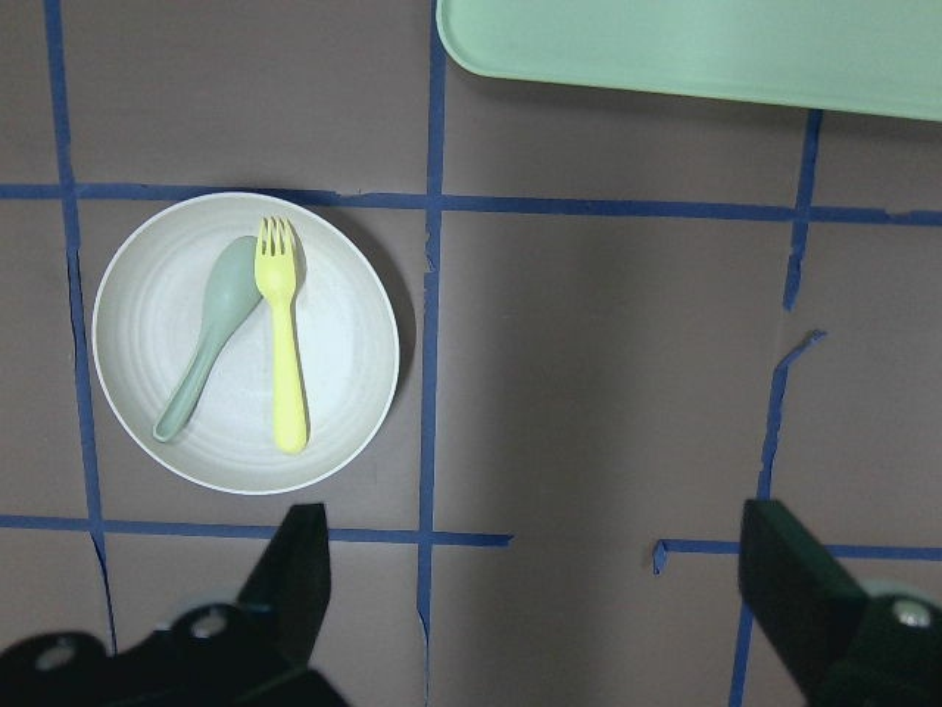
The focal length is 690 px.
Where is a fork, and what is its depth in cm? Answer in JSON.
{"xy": [275, 271], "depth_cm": 43.8}
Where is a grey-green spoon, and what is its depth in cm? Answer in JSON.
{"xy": [230, 298], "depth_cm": 44.5}
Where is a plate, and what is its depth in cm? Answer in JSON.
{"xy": [149, 302], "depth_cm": 45.8}
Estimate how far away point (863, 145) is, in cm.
43.8
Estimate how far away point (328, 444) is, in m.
0.474
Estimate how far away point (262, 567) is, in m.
0.117
